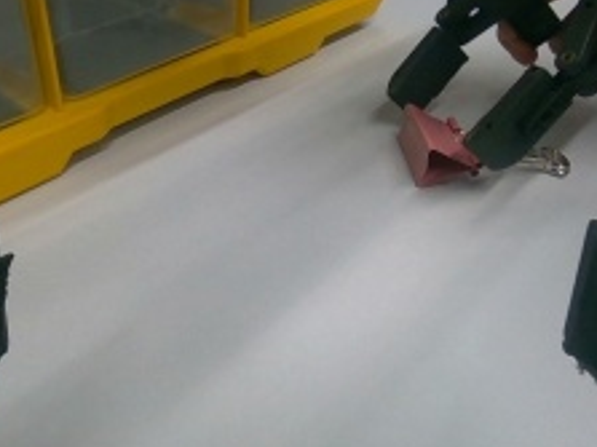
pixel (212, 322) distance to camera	19.6 centimetres
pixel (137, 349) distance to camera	18.5 centimetres
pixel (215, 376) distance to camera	18.1 centimetres
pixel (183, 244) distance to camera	22.4 centimetres
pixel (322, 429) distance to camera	17.1 centimetres
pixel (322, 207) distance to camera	25.1 centimetres
